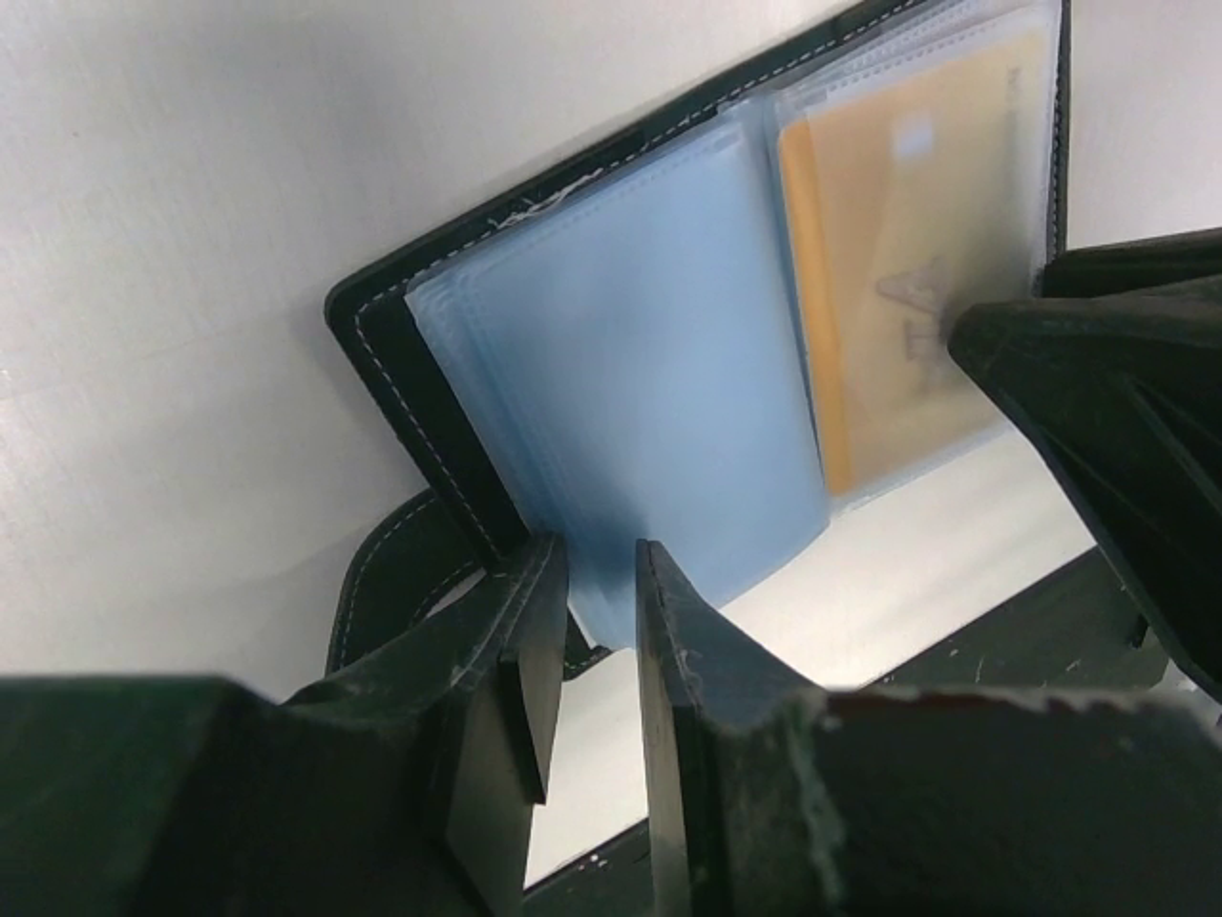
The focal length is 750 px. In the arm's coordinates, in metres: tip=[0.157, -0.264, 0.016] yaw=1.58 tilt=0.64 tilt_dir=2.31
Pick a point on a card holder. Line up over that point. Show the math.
Card holder: pixel (510, 469)
Going straight down, the gripper lands at: (596, 546)
Gap right in the picture ≈ -0.016 m
Gap up in the picture ≈ 0.021 m
Picture right, in the arm's axes = (cos(yaw), sin(yaw)) = (cos(1.58), sin(1.58)) = (-0.009, 1.000)
Picture up, in the arm's axes = (-sin(yaw), cos(yaw)) = (-1.000, -0.009)
Move = gap right × picture right + gap up × picture up = -0.016 × (-0.009, 1.000) + 0.021 × (-1.000, -0.009) = (-0.021, -0.016) m
Target = tip + move = (0.157, -0.264) + (-0.021, -0.016) = (0.136, -0.280) m
Length of the move = √((-0.021)² + (-0.016)²) = 0.026 m
Lined up before moving (within 0.02 m)? 0.026 ≥ 0.02, so no
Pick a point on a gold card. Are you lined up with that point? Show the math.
Gold card: pixel (913, 180)
Going straight down, the gripper lands at: (596, 546)
Gap right in the picture ≈ 0.070 m
Gap up in the picture ≈ 0.066 m
Picture right, in the arm's axes = (cos(yaw), sin(yaw)) = (cos(1.58), sin(1.58)) = (-0.009, 1.000)
Picture up, in the arm's axes = (-sin(yaw), cos(yaw)) = (-1.000, -0.009)
Move = gap right × picture right + gap up × picture up = 0.070 × (-0.009, 1.000) + 0.066 × (-1.000, -0.009) = (-0.067, 0.069) m
Target = tip + move = (0.157, -0.264) + (-0.067, 0.069) = (0.090, -0.195) m
Length of the move = √((-0.067)² + 0.069²) = 0.096 m
Lined up (within 0.02 m)? 0.096 ≥ 0.02, so no
